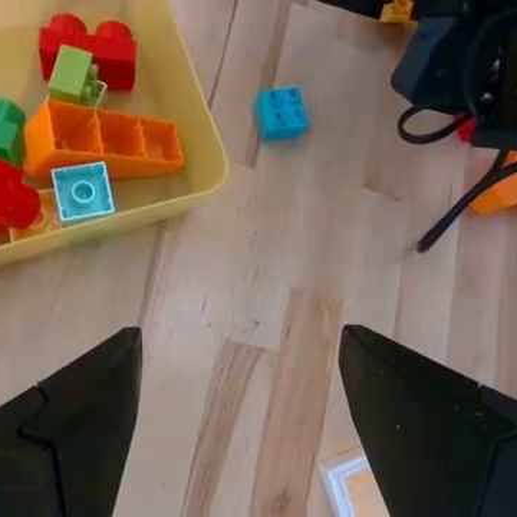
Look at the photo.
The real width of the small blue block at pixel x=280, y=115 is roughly 1.4 inches.
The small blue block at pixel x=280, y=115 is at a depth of 13.5 inches.
